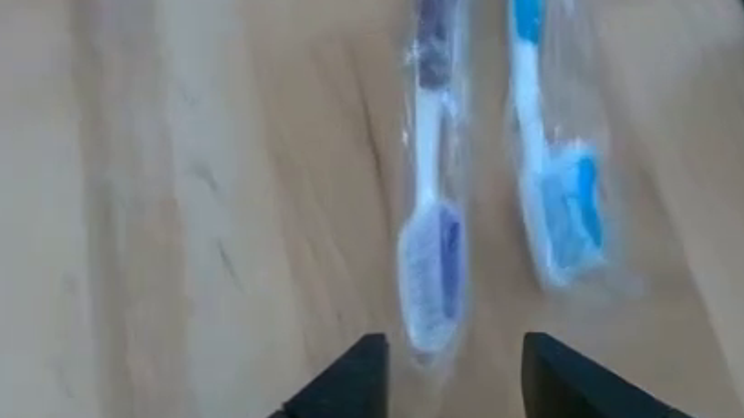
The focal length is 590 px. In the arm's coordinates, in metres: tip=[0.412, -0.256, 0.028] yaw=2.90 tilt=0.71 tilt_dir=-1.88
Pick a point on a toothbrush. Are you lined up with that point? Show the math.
Toothbrush: at (431, 245)
Spot straight below the gripper: (434, 376)
Gap right in the image ≈ -0.002 m
Gap up in the image ≈ 0.027 m
Image right, in the arm's axes = (cos(yaw), sin(yaw)) = (cos(2.90), sin(2.90)) = (-0.971, 0.239)
Image up, in the arm's axes = (-sin(yaw), cos(yaw)) = (-0.239, -0.971)
Move = gap right × image right + gap up × image up = -0.002 × (-0.971, 0.239) + 0.027 × (-0.239, -0.971) = (-0.005, -0.027) m
New position = tip + move = (0.412, -0.256) + (-0.005, -0.027) = (0.407, -0.283) m
Length of the move = √((-0.005)² + (-0.027)²) = 0.027 m
Lined up (within 0.02 m)? 0.027 ≥ 0.02, so no
